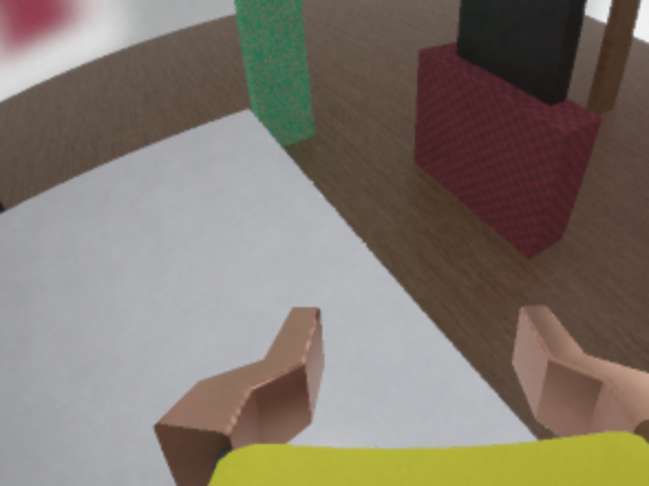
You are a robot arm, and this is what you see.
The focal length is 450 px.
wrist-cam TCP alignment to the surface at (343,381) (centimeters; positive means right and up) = [-5.2, -17.5]
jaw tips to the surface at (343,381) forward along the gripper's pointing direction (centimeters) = 21.1
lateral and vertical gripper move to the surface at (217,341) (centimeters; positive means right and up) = [-18.2, -15.8]
